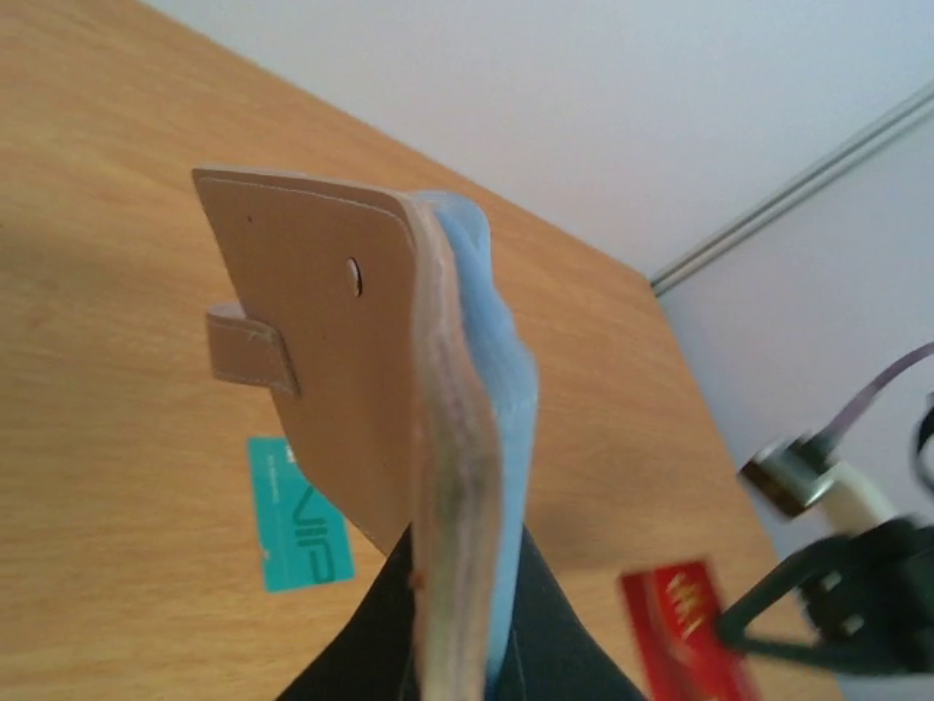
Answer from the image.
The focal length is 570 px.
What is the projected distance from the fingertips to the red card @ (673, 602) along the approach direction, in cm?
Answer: Approx. 14.1 centimeters.
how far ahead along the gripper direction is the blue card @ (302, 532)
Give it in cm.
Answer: The blue card @ (302, 532) is 16.5 centimeters ahead.
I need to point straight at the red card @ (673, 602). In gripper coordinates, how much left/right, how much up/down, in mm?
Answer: Move the gripper 109 millimeters to the right and 180 millimeters down.
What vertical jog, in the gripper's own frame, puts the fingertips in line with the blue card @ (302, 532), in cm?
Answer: It's 15.7 centimeters down in the gripper's frame.
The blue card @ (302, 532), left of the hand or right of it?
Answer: Pretty sure it's left.
